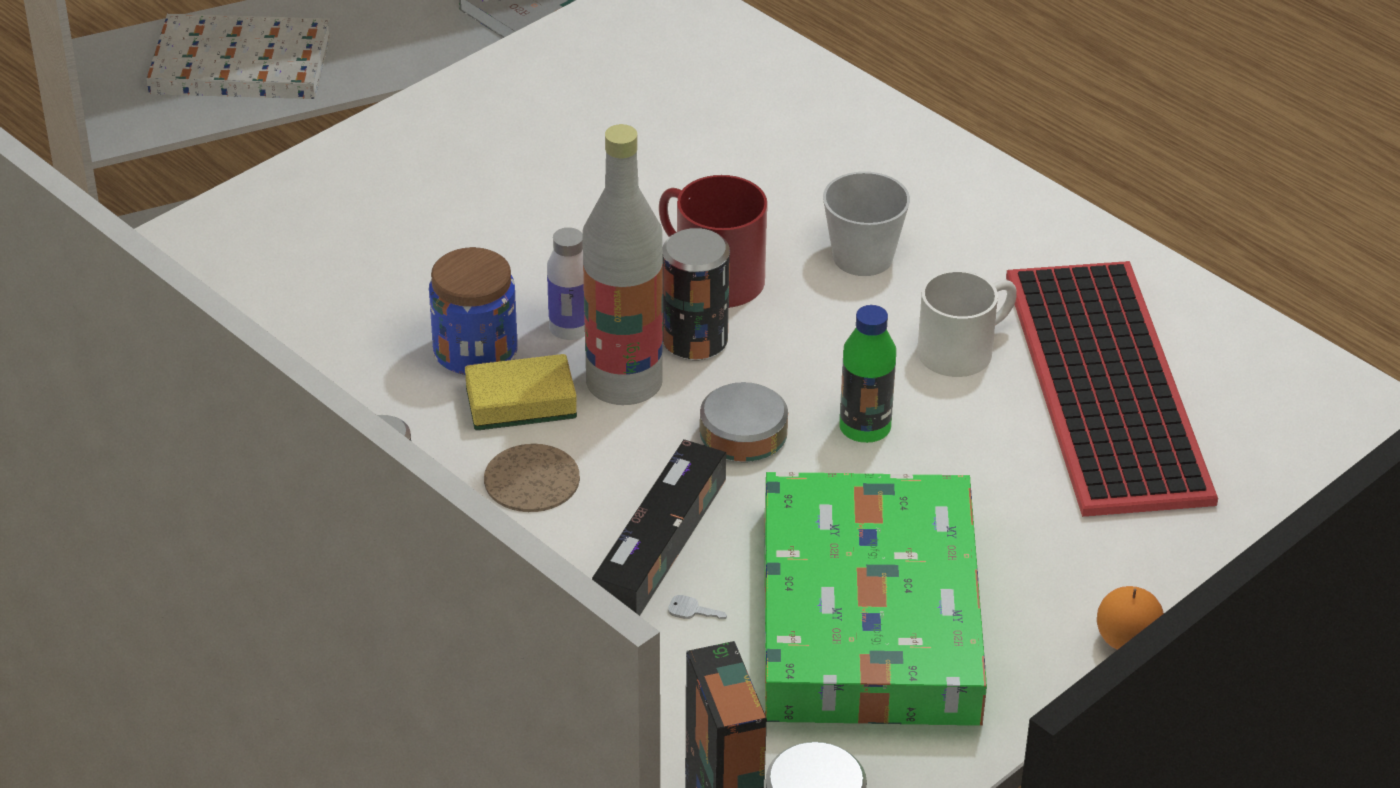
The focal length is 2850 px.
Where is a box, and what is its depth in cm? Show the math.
Location: (662, 524)
Opposite edges: (640, 506), (688, 537)
Size in the image = sqrt((688 - 640)^2 + (537 - 506)^2) = 57 px
Physical size ≈ 5.3 cm
Depth = focal length * physical size / size in the image = 2850 * 5.3 / 57 = 265.0 cm
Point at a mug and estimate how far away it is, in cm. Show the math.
Location: (960, 321)
Opposite edges: (949, 375), (973, 273)
Size in the image = sqrt((973 - 949)^2 + (375 - 273)^2) = 105 px
Physical size ≈ 10.6 cm
Depth = focal length * physical size / size in the image = 2850 * 10.6 / 105 = 287.7 cm
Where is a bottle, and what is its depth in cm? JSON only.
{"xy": [868, 377], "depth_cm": 270.1}
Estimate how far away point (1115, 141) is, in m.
4.276
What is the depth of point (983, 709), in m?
2.469
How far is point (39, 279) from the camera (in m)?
2.345
